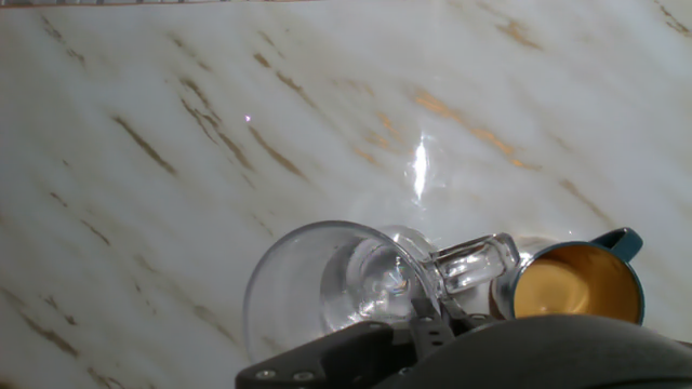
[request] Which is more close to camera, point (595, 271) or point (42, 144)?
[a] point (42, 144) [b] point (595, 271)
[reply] b
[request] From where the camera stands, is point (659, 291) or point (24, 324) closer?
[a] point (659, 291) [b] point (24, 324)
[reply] a
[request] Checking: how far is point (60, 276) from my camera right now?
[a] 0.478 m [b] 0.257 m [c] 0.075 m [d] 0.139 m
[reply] a
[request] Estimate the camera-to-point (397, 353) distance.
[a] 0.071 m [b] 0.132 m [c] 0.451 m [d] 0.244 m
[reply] b
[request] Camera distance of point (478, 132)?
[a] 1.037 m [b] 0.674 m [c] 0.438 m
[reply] c
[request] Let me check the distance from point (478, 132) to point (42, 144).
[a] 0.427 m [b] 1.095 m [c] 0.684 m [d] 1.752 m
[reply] a
